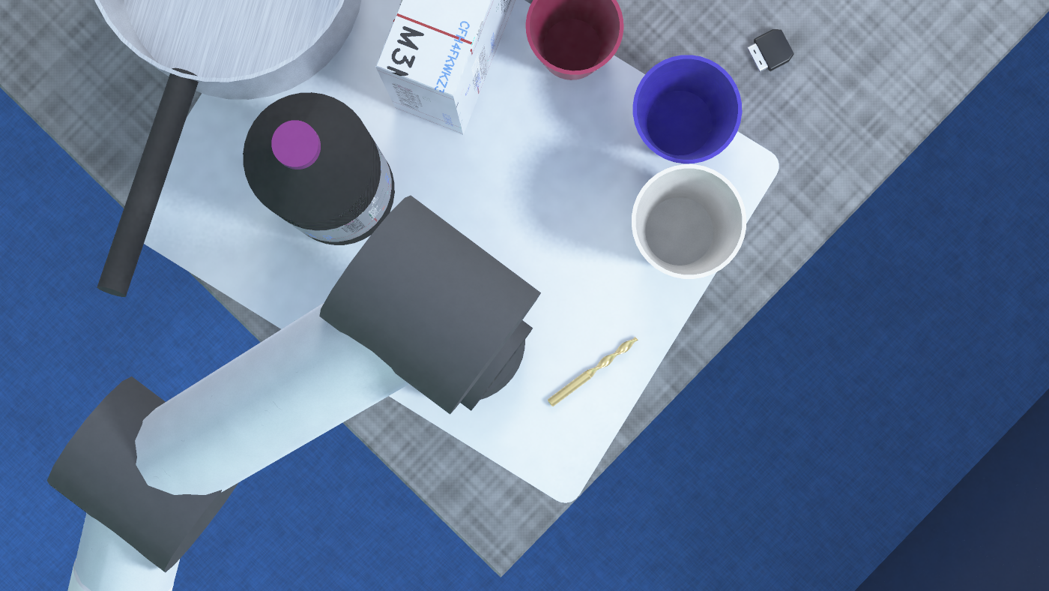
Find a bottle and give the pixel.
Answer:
(318, 169)

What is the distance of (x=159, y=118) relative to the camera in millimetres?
1526

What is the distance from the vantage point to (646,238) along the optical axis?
1.638 meters

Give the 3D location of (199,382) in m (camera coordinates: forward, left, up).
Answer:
(1.103, 0.172, -0.046)

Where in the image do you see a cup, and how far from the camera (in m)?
(687, 109), 1.642 m

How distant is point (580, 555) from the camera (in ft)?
7.592

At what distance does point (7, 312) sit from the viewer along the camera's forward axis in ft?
7.634

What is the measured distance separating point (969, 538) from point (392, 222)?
120.8 cm

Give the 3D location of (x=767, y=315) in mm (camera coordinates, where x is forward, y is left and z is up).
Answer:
(2325, -271, -22)

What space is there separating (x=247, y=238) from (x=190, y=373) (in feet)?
2.331

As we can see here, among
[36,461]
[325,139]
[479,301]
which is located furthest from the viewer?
[36,461]

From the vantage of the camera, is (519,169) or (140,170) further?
(519,169)

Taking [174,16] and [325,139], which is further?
[174,16]

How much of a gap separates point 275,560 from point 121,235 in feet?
2.876

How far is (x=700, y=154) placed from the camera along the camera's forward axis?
1.589 m

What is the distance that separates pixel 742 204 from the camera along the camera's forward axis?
5.056 ft

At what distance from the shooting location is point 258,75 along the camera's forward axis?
1532 millimetres

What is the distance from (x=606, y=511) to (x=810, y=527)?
0.743ft

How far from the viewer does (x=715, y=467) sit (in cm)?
231.8
